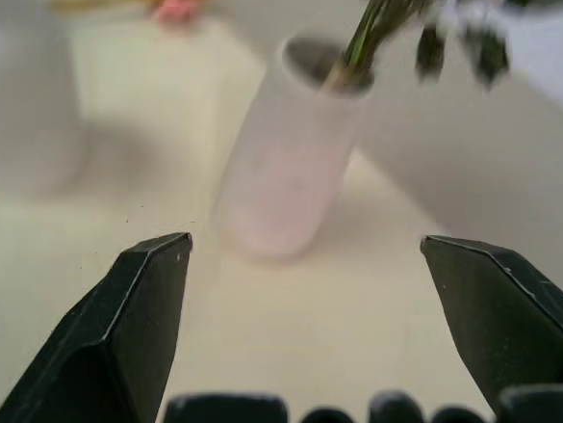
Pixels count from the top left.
Relative to the camera, the point at 553,300 sits at a depth of 6.5cm.
The camera sees the point at 289,70 at a depth of 19.5cm.
Taking the point at 482,284 as the reference, the point at 233,180 is farther away by 16.6cm.
